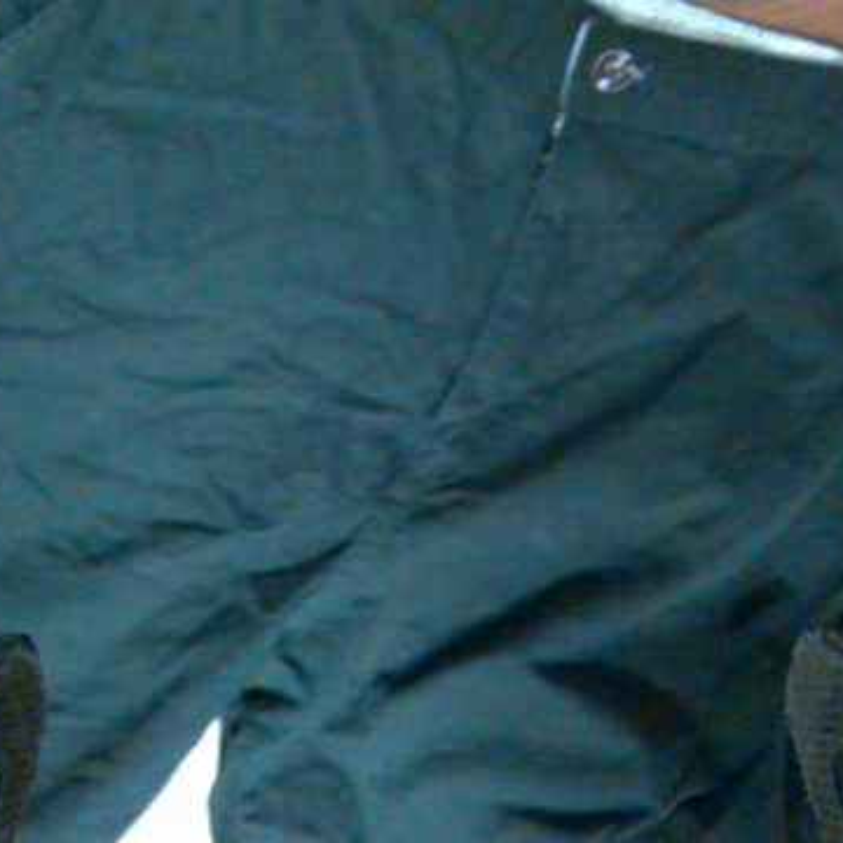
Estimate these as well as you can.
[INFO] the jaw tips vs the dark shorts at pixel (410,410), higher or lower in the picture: lower
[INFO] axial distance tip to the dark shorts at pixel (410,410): 22.7 centimetres
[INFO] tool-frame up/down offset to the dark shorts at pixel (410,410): down by 6.2 centimetres
